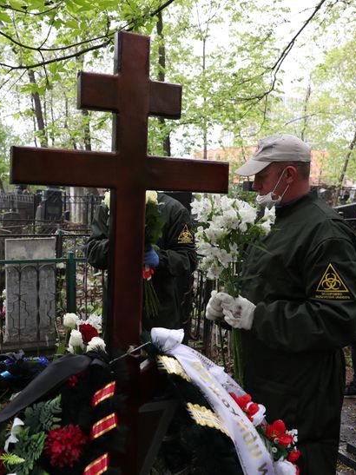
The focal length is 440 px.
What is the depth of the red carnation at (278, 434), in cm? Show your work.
Edge pixels: (266, 432), (292, 432)
Physical size ~ 9.0 cm
Size in pixels = 292 - 266 = 26 px
Depth = focal length * physical size / size in pixels = 440 * 9.0 / 26 = 152.3 cm
